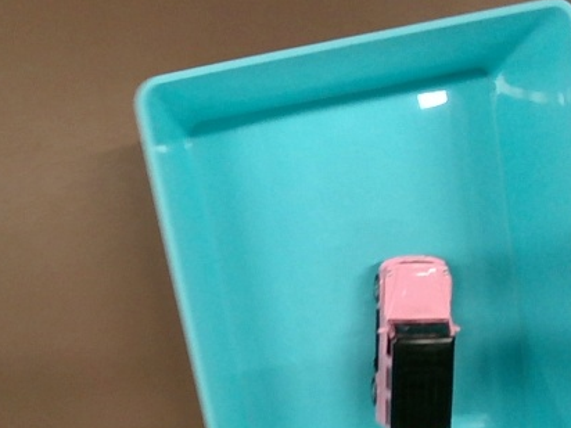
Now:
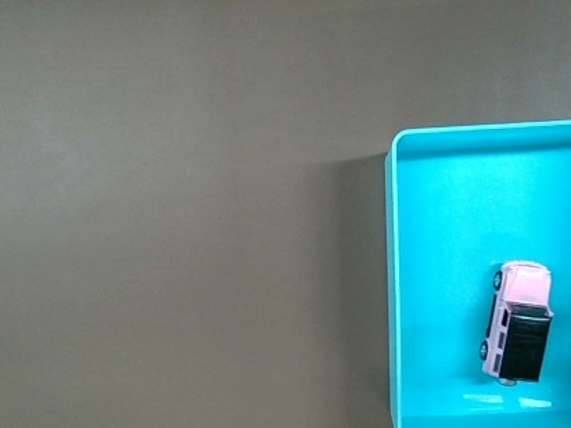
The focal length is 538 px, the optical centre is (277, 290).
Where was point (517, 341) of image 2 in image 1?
[409, 378]
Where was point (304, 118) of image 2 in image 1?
[61, 88]
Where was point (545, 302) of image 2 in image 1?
[446, 313]
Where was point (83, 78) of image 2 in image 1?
out of view
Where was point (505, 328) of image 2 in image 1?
[390, 361]
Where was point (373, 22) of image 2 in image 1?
out of view
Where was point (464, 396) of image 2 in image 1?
out of view
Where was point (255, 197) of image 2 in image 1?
[13, 212]
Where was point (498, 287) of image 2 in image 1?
[378, 298]
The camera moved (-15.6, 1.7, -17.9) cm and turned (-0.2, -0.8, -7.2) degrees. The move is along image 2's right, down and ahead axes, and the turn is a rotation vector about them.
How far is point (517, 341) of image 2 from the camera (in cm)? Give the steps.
In image 1: (409, 378)
Lens distortion: small
Without the rotation = (409, 378) rotated by (0.2, 0.8, 7.2) degrees = (405, 393)
Disparity in x = 405 − 517 = -112 px
Pixels from centre = 405 − 277 = 128 px
Depth = (focal length × move right − pixels from centre × move ahead) ÷ disparity = (538 × (-15.6) − 128 × (-17.9)) ÷ (-112) = (-8392.8 − (-2291.2)) ÷ (-112) = -6101.6 ÷ (-112) = 54.5 cm
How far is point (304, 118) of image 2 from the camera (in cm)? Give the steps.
In image 1: (61, 88)
Lens distortion: small
Without the rotation = (61, 88) rotated by (0.2, 0.8, 7.2) degrees = (96, 62)
Disparity in x = 96 − 304 = -208 px
Pixels from centre = 96 − 277 = -181 px
Depth = (focal length × move right − pixels from centre × move ahead) ÷ disparity = (538 × (-15.6) − (-181) × (-17.9)) ÷ (-208) = (-8392.8 − 3239.9) ÷ (-208) = -11632.7 ÷ (-208) = 55.9 cm
